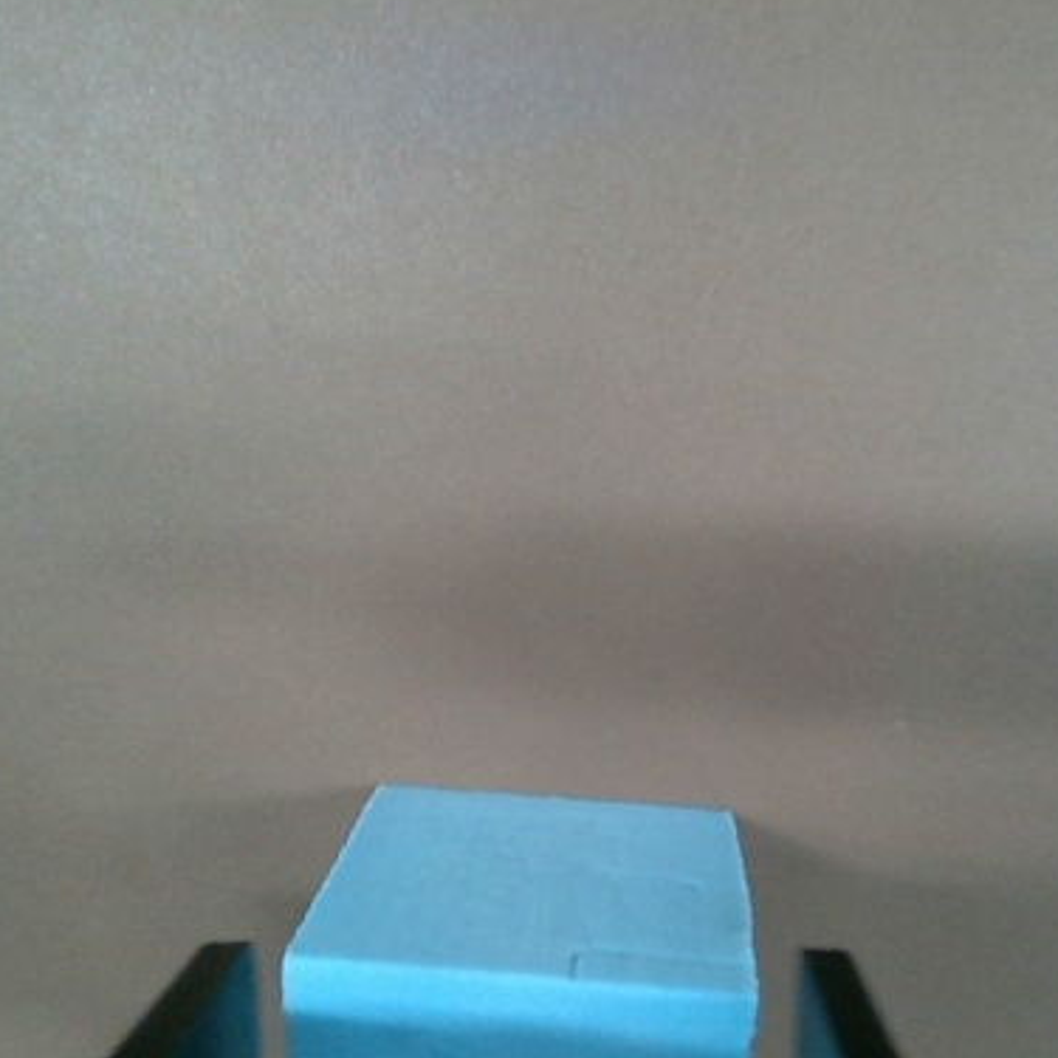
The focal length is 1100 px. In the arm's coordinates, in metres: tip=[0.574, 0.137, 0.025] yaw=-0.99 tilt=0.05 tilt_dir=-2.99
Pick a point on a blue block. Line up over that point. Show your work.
Blue block: at (520, 1036)
Where the gripper would land: (536, 988)
Gap right in the picture ≈ 0.000 m
Gap up in the picture ≈ 0.009 m (as if seen from straight overhead; perspective puts the point's pixel below the landing spot)
Picture right, in the arm's axes = (cos(yaw), sin(yaw)) = (cos(-0.99), sin(-0.99)) = (0.549, -0.836)
Picture up, in the arm's axes = (-sin(yaw), cos(yaw)) = (0.836, 0.549)
Move = gap right × picture right + gap up × picture up = 0.000 × (0.549, -0.836) + 0.009 × (0.836, 0.549) = (0.008, 0.005) m
Goal = tip + move = (0.574, 0.137) + (0.008, 0.005) = (0.582, 0.142) m
Distance to move = √(0.008² + 0.005²) = 0.009 m
Lined up to begin with (within 0.02 m)? 0.009 < 0.02, so yes
